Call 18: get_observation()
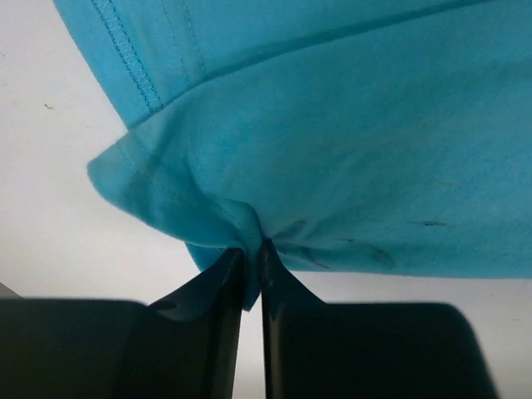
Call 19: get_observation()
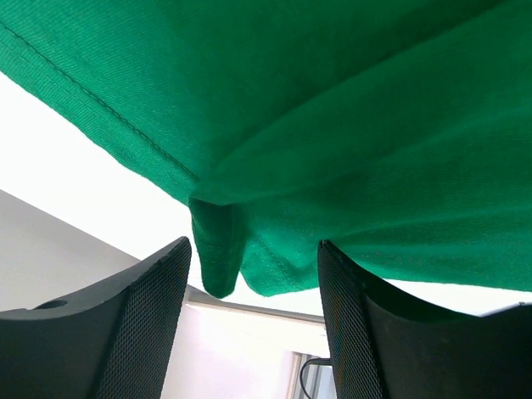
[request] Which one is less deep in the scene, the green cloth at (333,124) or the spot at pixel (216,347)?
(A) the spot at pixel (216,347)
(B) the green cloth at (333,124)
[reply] (B)
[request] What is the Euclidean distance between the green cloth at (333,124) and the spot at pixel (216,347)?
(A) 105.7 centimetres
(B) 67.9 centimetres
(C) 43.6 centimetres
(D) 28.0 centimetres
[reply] (C)
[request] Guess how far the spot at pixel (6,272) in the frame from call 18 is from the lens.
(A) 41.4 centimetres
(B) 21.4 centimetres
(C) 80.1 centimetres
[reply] (B)
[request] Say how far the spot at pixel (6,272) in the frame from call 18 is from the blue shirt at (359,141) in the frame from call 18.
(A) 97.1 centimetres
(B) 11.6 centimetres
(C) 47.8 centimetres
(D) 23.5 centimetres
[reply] (D)
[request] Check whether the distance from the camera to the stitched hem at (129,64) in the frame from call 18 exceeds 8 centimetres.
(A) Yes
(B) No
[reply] (A)
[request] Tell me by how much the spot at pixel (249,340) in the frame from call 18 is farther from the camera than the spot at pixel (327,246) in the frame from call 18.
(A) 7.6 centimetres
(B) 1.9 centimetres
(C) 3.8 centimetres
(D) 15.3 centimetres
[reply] (A)
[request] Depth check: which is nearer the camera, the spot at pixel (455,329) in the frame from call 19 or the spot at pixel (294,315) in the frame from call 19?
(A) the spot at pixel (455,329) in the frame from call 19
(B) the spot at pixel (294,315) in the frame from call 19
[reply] (A)
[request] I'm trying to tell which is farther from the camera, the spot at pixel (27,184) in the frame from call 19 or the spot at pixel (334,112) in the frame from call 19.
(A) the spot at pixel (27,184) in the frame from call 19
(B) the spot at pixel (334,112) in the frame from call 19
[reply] (A)
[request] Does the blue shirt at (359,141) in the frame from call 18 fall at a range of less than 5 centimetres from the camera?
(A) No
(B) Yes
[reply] (A)
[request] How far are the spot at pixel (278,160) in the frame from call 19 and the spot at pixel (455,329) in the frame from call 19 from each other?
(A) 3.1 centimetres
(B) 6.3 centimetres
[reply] (B)
